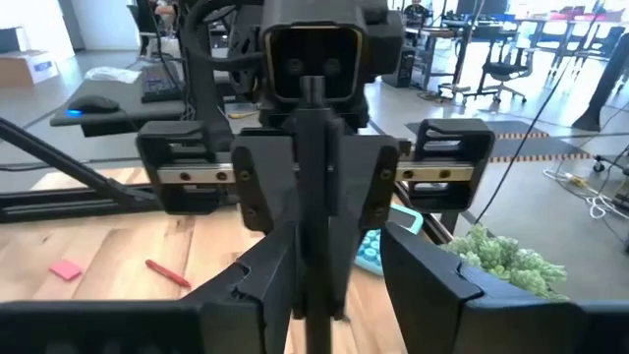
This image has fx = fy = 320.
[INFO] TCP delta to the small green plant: right 7.0 inches, down 4.8 inches, forward 6.1 inches
